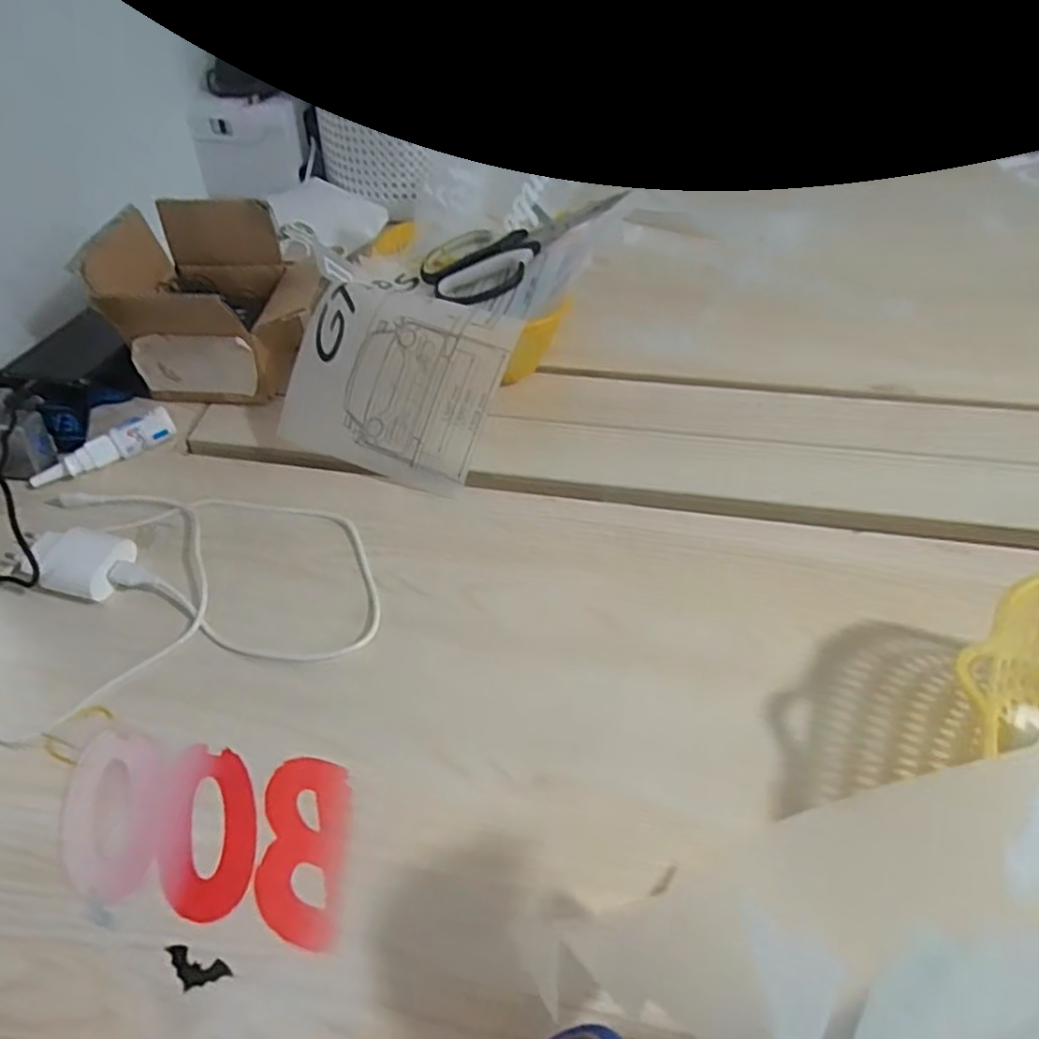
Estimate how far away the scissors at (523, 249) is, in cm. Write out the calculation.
Edge pixels: (421, 266), (630, 193)
True size across the line of sight ≈ 18.3 cm
Apparent size = sqrt((630 - 421)^2 + (266 - 193)^2) = 221 px
Focal length ≈ 740 px
Distance from the camera = focal length * true size / apparent size = 740 * 18.3 / 221 = 61.3 cm
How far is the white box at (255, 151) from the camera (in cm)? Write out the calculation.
Edge pixels: (193, 144), (308, 144)
True size across the line of sight ≈ 12.7 cm
Apparent size = 308 - 193 = 115 px
Distance from the camera = focal length * true size / apparent size = 740 * 12.7 / 115 = 81.7 cm
